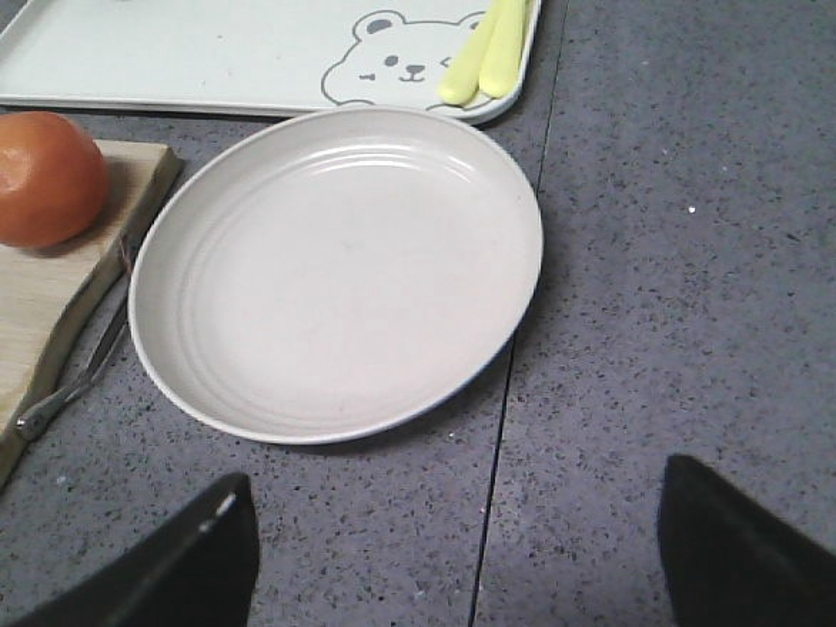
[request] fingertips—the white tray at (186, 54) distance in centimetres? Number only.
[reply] 45.0
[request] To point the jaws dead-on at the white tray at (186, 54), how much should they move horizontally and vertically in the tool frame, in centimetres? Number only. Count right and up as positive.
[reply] [-17.7, +7.6]
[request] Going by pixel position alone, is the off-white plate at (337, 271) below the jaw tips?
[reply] no
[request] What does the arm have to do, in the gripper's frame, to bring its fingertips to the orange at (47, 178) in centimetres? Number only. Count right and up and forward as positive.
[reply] [-19.8, +1.8, +25.1]
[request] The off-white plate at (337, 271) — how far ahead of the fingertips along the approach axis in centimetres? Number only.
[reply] 23.9
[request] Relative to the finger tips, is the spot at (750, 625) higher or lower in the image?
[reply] lower
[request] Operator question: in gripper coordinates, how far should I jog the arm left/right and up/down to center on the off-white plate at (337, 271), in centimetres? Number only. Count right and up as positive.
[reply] [-5.9, -2.6]
